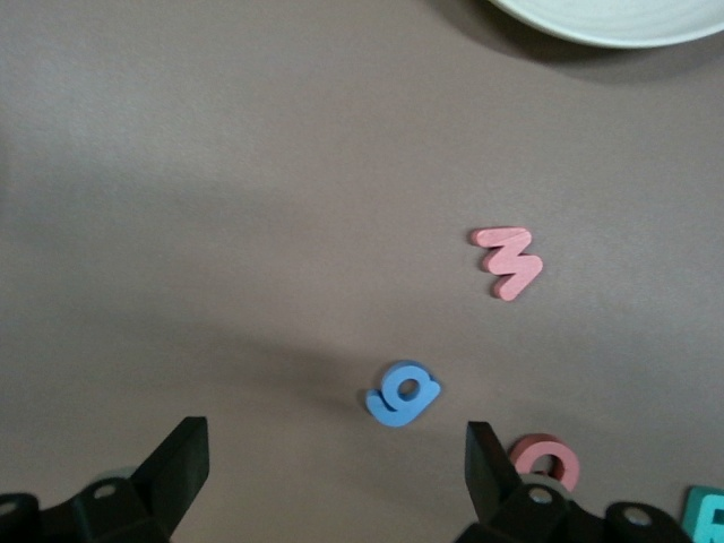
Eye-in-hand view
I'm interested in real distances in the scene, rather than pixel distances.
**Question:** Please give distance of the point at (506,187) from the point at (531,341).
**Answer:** The distance of the point at (506,187) from the point at (531,341) is about 75 millimetres.

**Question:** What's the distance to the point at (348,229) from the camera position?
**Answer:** The point at (348,229) appears at a camera distance of 206 millimetres.

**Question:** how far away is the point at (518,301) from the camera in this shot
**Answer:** The point at (518,301) has a depth from the camera of 211 millimetres.

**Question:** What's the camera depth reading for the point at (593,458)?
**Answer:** From the lens, the point at (593,458) is about 221 millimetres away.

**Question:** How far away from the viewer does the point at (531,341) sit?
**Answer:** The point at (531,341) sits 214 millimetres from the camera.

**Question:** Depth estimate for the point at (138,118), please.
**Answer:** The image puts the point at (138,118) at a depth of 198 millimetres.

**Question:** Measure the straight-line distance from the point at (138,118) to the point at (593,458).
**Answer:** A straight line from the point at (138,118) to the point at (593,458) would be 275 millimetres long.

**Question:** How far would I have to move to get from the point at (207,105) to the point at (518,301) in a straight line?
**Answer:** The point at (518,301) lies at a distance from the point at (207,105) of about 171 millimetres.

